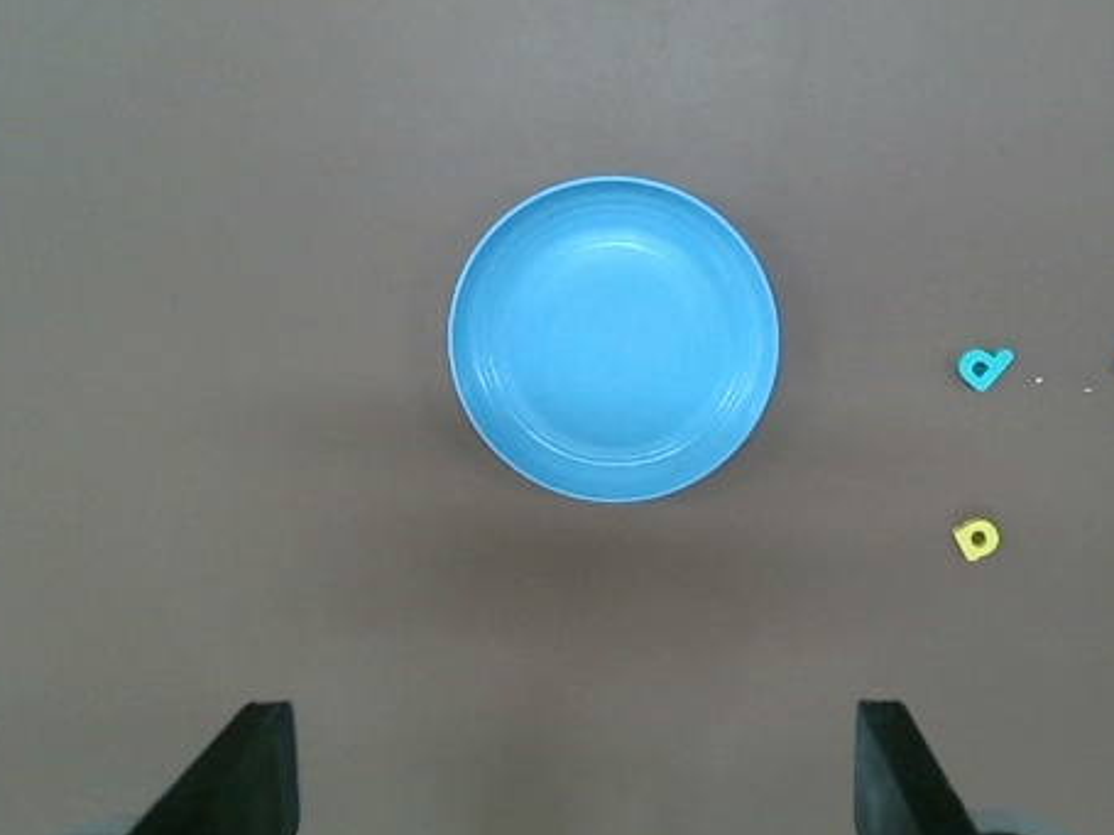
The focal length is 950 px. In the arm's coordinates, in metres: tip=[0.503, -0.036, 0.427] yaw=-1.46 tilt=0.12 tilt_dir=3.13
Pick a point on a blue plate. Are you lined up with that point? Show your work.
Blue plate: pixel (613, 334)
Where the gripper would land: (632, 319)
Gap right in the picture ≈ -0.012 m
Gap up in the picture ≈ -0.009 m
Picture right, in the arm's axes = (cos(yaw), sin(yaw)) = (cos(-1.46), sin(-1.46)) = (0.111, -0.994)
Picture up, in the arm's axes = (-sin(yaw), cos(yaw)) = (0.994, 0.111)
Move = gap right × picture right + gap up × picture up = -0.012 × (0.111, -0.994) + (-0.009) × (0.994, 0.111) = (-0.010, 0.011) m
New position = tip + move = (0.503, -0.036) + (-0.010, 0.011) = (0.493, -0.025) m
Length of the move = √((-0.010)² + 0.011²) = 0.015 m
Lined up (within 0.02 m)? 0.015 < 0.02, so yes
